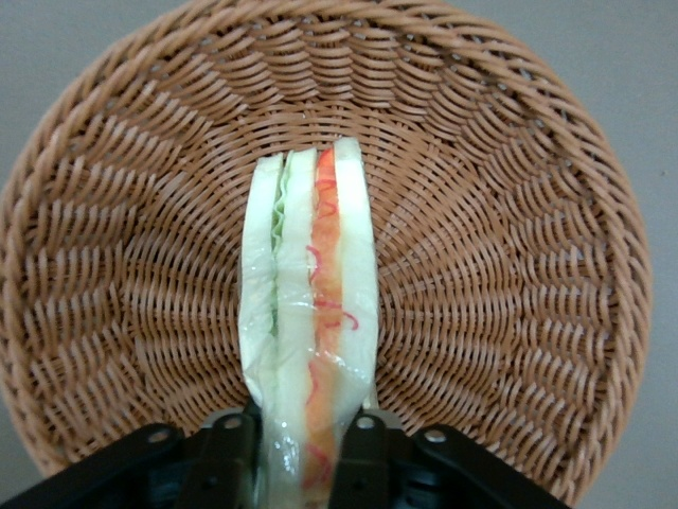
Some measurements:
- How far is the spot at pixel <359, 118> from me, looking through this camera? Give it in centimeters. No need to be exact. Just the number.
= 21
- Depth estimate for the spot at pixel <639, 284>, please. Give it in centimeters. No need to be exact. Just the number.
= 18
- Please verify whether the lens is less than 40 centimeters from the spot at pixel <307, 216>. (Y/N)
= Y
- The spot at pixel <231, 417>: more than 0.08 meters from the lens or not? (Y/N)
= Y
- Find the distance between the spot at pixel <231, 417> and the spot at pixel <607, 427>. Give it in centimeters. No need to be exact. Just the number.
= 17
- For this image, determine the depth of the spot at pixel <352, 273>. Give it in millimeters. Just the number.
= 146
